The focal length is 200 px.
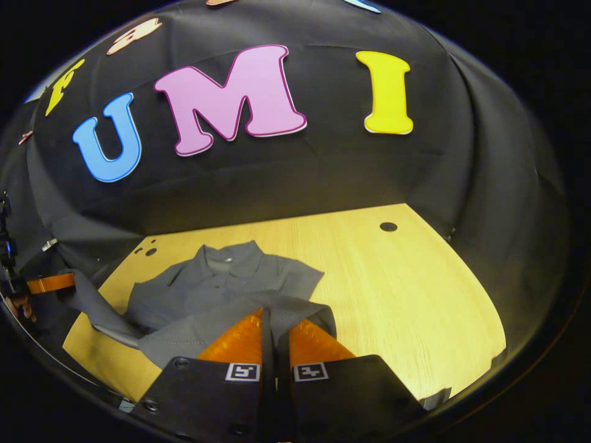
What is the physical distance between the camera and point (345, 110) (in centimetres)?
42.3

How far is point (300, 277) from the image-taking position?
15.74 inches

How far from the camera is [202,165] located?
1.638ft

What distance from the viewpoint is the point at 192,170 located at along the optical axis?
1.656 ft

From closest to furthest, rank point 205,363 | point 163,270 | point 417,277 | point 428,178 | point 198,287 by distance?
point 205,363, point 417,277, point 198,287, point 163,270, point 428,178

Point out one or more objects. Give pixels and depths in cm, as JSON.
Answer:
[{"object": "garment", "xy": [226, 286], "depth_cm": 42.6}, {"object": "table", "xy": [404, 289], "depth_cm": 34.4}]

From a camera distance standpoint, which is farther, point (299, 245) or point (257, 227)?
point (257, 227)

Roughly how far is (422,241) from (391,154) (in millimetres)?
295

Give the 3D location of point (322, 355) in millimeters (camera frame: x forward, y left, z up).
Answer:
(78, -17, -77)

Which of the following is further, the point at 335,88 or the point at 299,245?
the point at 299,245

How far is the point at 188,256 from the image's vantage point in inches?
22.10

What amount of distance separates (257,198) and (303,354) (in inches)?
22.14

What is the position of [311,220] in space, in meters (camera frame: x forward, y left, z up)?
(0.648, -0.052, 0.003)

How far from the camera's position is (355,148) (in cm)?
50.1

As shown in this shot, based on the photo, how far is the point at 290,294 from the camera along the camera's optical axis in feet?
1.202

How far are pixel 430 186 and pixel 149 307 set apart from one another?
943 mm

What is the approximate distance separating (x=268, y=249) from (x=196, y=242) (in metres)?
0.280

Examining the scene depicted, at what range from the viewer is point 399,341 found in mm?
241
